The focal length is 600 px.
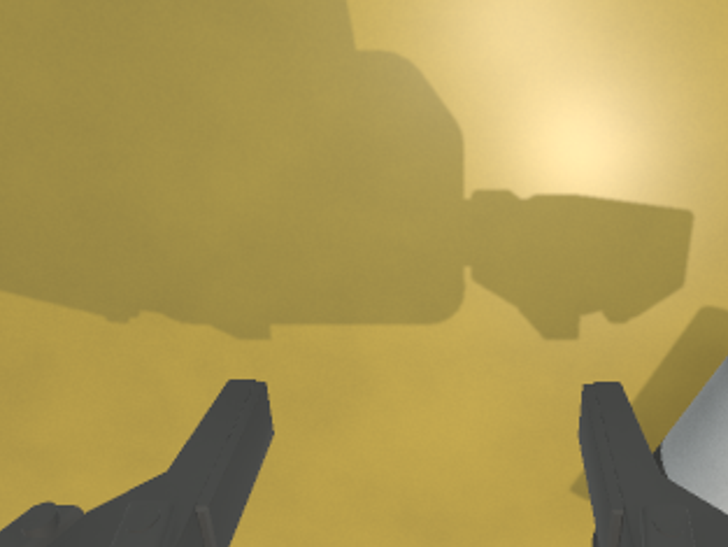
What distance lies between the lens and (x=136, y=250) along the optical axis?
0.481ft

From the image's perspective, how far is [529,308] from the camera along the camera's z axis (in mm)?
138

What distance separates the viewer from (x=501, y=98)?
4.47 inches

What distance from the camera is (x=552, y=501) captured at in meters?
0.17

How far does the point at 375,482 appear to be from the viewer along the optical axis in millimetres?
173

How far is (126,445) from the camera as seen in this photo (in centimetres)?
17.8

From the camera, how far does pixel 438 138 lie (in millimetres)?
120

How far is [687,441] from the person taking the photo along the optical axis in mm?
129
